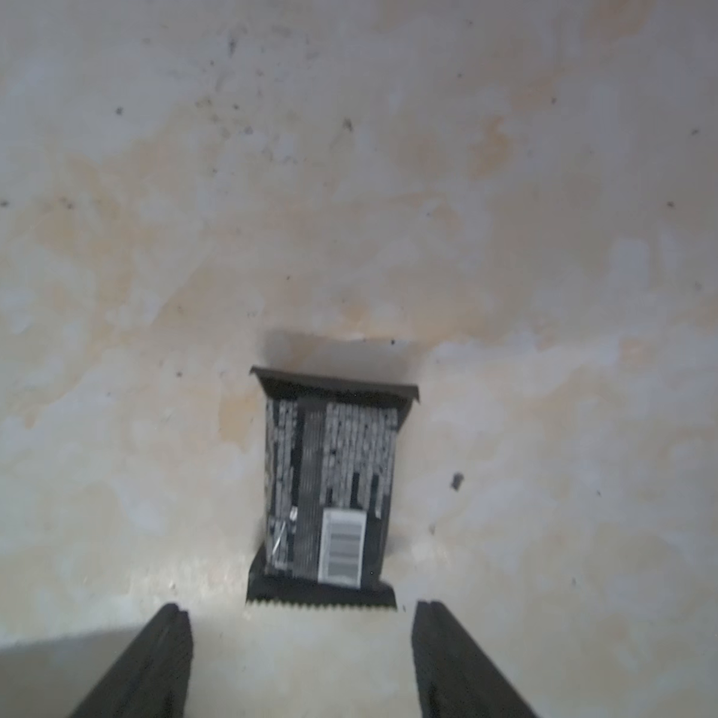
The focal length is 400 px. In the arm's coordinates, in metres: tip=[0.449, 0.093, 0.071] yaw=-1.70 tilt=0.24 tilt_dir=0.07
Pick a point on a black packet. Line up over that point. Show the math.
Black packet: at (334, 422)
Going straight down, the gripper lands at: (312, 509)
Gap right in the image ≈ 0.006 m
Gap up in the image ≈ 0.028 m
Image right, in the arm's axes = (cos(yaw), sin(yaw)) = (cos(-1.70), sin(-1.70)) = (-0.129, -0.992)
Image up, in the arm's axes = (-sin(yaw), cos(yaw)) = (0.992, -0.129)
Move = gap right × image right + gap up × image up = 0.006 × (-0.129, -0.992) + 0.028 × (0.992, -0.129) = (0.027, -0.010) m
New position = tip + move = (0.449, 0.093) + (0.027, -0.010) = (0.476, 0.083) m
Distance to move = √(0.027² + (-0.010)²) = 0.029 m
Lined up to begin with (within 0.02 m)? 0.029 ≥ 0.02, so no
